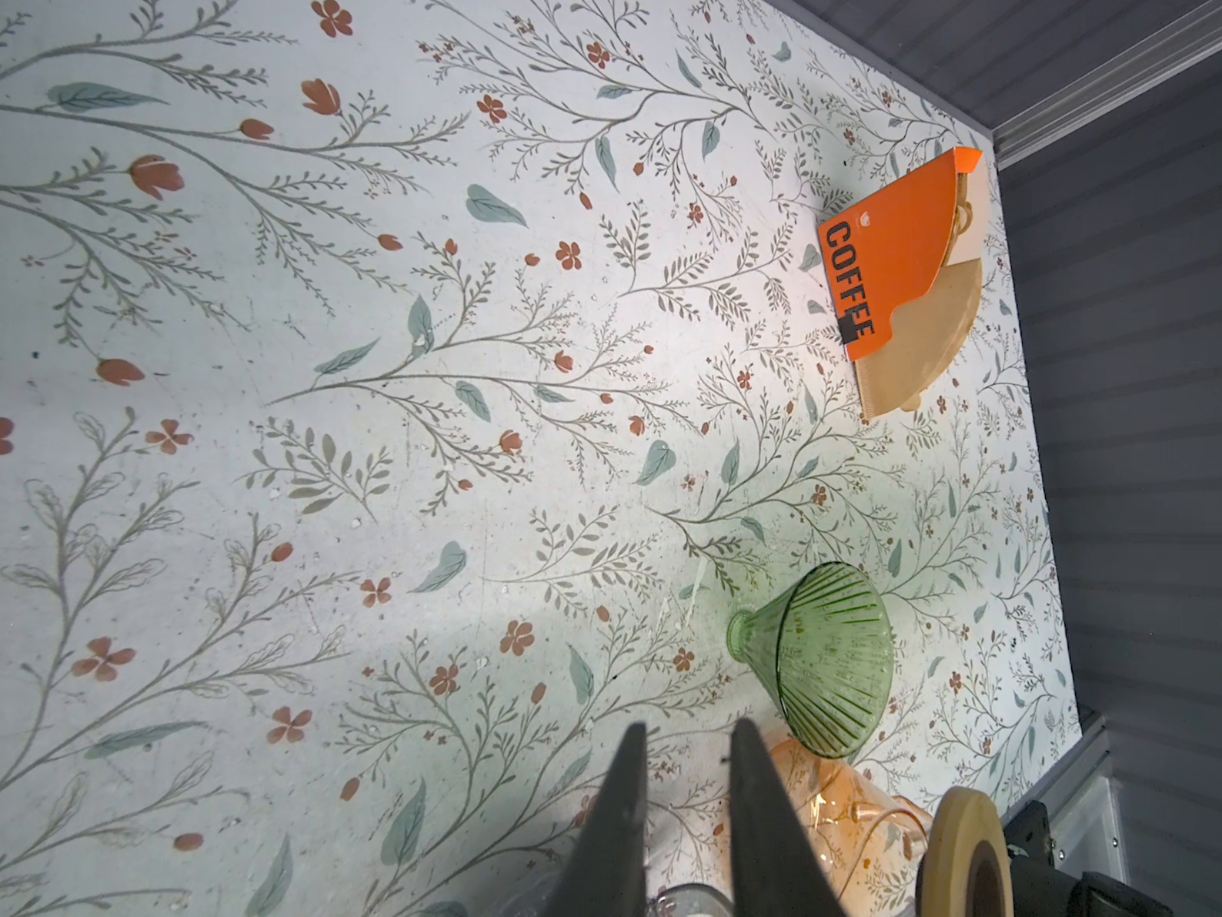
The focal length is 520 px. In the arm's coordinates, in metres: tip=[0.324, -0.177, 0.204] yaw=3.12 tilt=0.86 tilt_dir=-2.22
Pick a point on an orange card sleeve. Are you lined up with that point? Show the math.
Orange card sleeve: at (893, 242)
Where the gripper would land if lowered vertically: (457, 638)
Gap right in the image: about 0.272 m
Gap up in the image: about 0.254 m
Image right, in the arm's axes = (cos(yaw), sin(yaw)) = (cos(3.12), sin(3.12)) = (-1.000, 0.022)
Image up, in the arm's axes = (-sin(yaw), cos(yaw)) = (-0.022, -1.000)
Move = gap right * image right + gap up * image up = 0.272 * (-1.000, 0.022) + 0.254 * (-0.022, -1.000) = (-0.278, -0.248) m
Target = tip + move = (0.324, -0.177) + (-0.278, -0.248) = (0.046, -0.425) m
Length of the move = sqrt((-0.278)^2 + (-0.248)^2) = 0.373 m
Lined up (within 0.02 m)? 0.373 >= 0.02, so no
